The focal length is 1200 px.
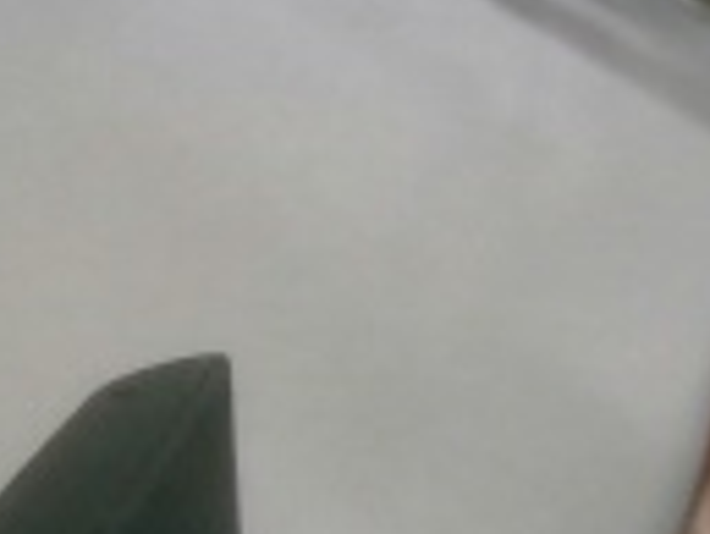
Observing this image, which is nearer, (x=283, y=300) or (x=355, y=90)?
(x=283, y=300)

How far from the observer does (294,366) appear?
0.683ft

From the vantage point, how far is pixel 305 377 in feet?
0.677

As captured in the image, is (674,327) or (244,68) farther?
(244,68)

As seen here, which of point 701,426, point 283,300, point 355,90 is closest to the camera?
point 701,426

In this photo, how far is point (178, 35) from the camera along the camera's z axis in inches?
9.97

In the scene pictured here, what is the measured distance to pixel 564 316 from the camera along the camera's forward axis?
20.3cm

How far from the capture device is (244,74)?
24.4 cm

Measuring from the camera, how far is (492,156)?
223 mm

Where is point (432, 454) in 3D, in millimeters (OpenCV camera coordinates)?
(13, 31, 195)

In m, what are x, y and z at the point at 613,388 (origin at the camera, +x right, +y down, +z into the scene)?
(0.043, 0.020, 0.195)

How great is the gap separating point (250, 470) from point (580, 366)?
58 millimetres

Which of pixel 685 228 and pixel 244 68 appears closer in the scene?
pixel 685 228

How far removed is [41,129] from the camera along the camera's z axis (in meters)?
0.246

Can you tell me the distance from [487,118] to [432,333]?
0.047 metres

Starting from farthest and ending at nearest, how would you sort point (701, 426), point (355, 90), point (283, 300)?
point (355, 90)
point (283, 300)
point (701, 426)

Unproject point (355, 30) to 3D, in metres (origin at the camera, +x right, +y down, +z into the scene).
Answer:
(0.001, -0.047, 0.246)

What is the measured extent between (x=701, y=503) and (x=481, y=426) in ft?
0.128

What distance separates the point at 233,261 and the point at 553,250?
0.058 m

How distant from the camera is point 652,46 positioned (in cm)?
23.1

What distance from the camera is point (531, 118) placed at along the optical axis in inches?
8.93
